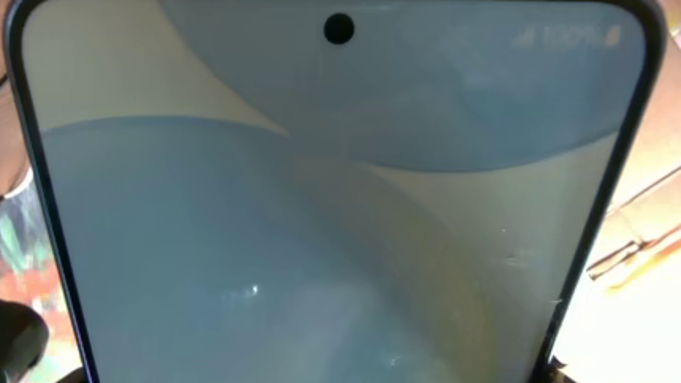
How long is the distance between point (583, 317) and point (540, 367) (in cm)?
112.2

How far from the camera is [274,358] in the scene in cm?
7.9

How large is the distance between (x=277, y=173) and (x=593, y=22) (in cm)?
4.1

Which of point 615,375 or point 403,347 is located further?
point 615,375

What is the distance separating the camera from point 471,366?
8.3 centimetres

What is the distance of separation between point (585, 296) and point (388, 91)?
44.49 inches

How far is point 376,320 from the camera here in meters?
0.078

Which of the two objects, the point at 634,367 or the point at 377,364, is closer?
the point at 377,364

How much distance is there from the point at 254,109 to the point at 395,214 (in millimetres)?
24

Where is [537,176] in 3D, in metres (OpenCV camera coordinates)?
(0.026, -0.002, 0.071)

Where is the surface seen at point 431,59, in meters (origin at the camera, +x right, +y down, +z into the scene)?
(0.011, -0.016, 0.063)

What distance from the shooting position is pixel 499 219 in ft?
0.239

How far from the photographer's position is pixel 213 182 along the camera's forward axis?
67 millimetres

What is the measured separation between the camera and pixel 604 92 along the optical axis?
66mm

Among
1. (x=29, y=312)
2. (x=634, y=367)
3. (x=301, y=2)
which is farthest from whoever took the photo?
(x=634, y=367)

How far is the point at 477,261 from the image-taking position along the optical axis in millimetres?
75

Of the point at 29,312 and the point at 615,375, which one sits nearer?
the point at 29,312

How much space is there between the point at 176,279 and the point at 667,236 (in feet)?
3.666

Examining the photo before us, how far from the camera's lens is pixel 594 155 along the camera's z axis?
0.070 m

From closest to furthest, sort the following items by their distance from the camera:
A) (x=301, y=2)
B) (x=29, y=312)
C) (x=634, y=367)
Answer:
1. (x=301, y=2)
2. (x=29, y=312)
3. (x=634, y=367)

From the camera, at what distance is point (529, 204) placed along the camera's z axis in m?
0.072

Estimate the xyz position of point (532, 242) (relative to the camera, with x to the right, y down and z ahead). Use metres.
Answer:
(0.027, 0.007, 0.075)
